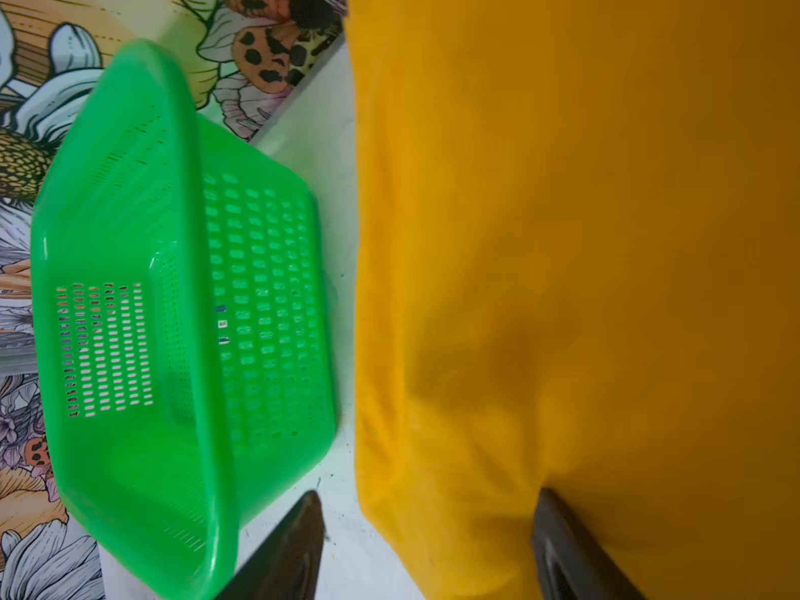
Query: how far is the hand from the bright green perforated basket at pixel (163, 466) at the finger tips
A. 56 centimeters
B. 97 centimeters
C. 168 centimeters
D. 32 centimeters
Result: D.
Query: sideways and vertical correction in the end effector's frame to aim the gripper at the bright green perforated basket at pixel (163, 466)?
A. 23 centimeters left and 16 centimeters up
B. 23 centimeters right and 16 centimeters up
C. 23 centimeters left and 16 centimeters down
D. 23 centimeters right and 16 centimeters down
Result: C.
